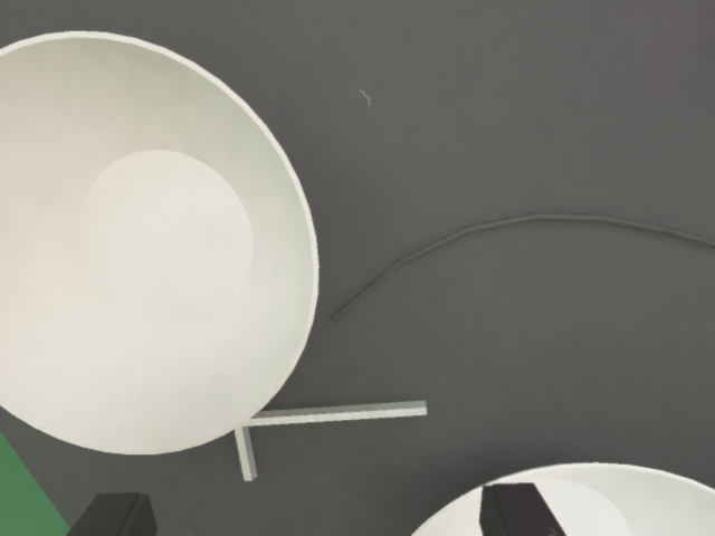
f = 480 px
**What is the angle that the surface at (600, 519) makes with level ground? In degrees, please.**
0

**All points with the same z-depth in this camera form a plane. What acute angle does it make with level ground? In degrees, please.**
14

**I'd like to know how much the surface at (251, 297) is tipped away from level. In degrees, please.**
49

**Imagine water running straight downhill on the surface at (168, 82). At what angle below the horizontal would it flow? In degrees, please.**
55

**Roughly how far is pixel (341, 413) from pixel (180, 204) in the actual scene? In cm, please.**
10.2

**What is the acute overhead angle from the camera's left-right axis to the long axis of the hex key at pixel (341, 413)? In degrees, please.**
7

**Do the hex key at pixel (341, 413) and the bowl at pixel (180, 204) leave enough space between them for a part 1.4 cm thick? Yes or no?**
yes

